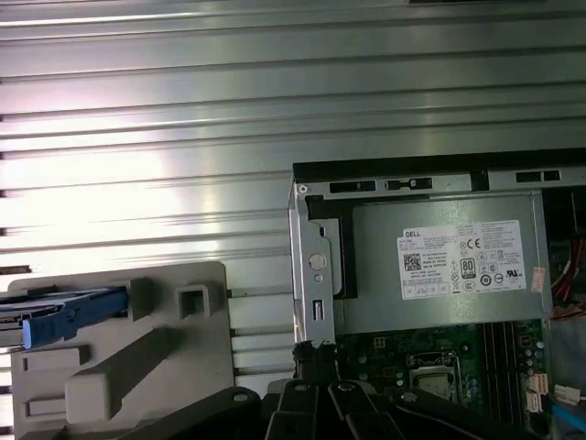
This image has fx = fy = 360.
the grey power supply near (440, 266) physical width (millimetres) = 78
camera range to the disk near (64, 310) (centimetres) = 23
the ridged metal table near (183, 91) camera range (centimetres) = 38
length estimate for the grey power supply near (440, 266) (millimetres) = 118
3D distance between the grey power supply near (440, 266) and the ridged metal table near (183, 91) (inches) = 12
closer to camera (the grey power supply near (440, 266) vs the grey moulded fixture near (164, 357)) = grey power supply
